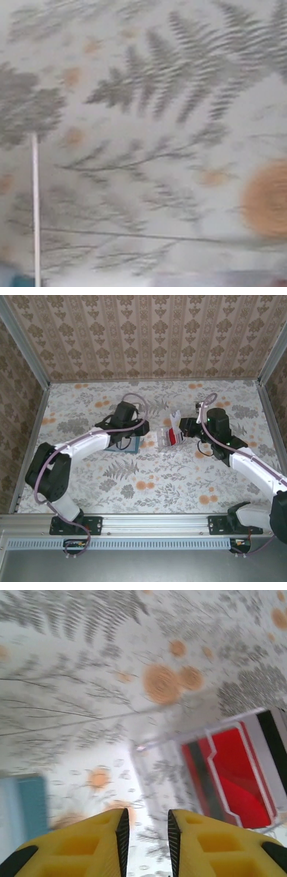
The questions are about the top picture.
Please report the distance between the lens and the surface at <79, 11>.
473 mm or so.
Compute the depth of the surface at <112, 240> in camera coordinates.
Maybe 344 mm.
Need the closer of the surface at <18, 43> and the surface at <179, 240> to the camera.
That's the surface at <179, 240>.
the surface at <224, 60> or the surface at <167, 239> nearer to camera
The surface at <167, 239> is the nearer one.
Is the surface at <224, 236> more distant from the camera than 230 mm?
yes
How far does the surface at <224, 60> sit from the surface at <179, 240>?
Just about 122 mm.
